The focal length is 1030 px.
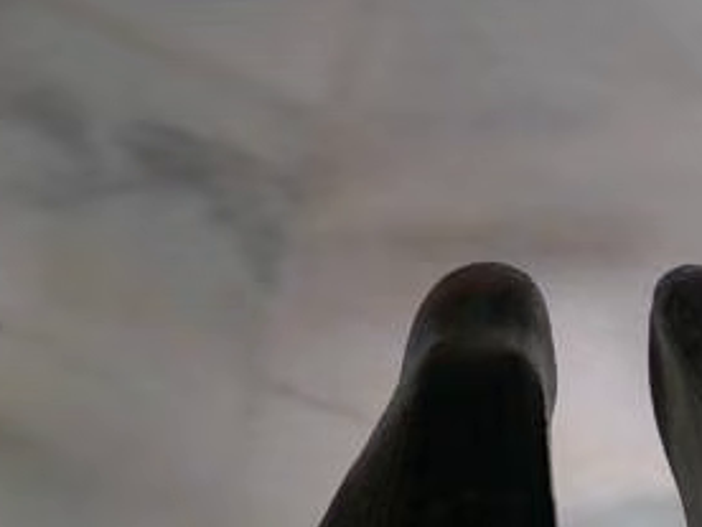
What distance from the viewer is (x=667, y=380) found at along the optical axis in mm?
90

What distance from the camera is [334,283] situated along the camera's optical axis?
0.683 metres

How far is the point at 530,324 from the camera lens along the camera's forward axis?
0.289ft

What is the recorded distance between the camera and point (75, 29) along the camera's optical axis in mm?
766

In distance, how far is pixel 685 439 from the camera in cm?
8.4

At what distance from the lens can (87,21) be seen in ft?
2.511

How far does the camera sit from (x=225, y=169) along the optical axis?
698 millimetres

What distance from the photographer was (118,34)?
2.478 feet

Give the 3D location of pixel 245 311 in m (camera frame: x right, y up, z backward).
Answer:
(-0.067, -0.031, -0.689)

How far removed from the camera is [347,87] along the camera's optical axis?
707 millimetres
